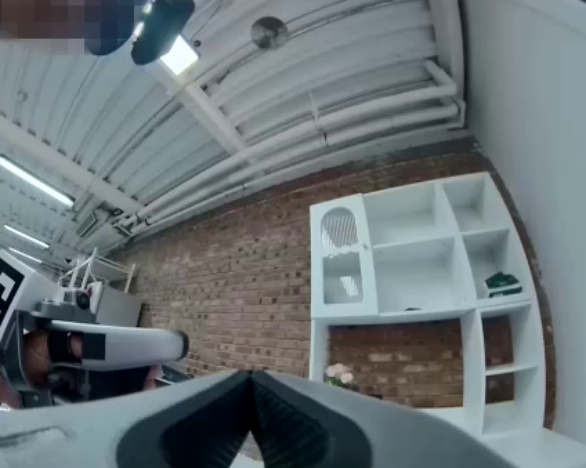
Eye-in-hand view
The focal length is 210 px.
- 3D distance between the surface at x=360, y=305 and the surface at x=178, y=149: 2.29 m
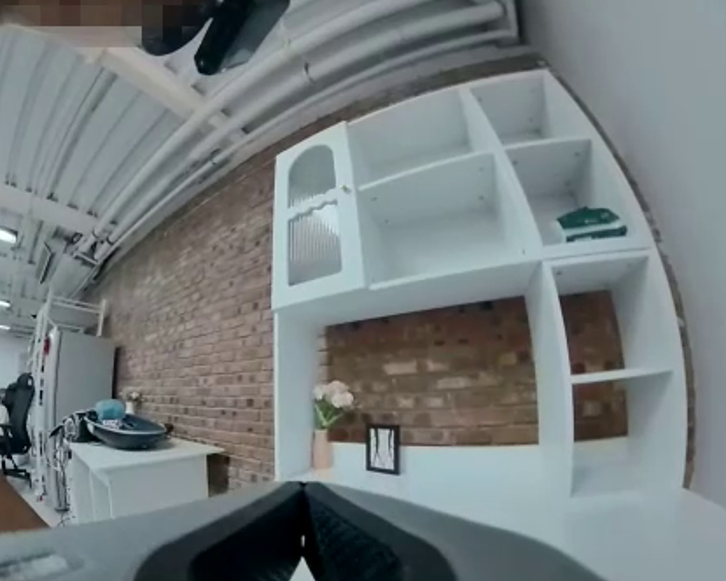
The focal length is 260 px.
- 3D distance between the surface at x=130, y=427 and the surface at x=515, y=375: 1.66 m
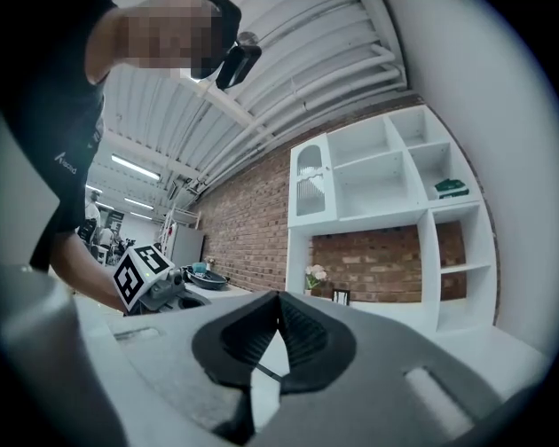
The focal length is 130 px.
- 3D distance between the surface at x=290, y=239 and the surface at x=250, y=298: 0.73 m
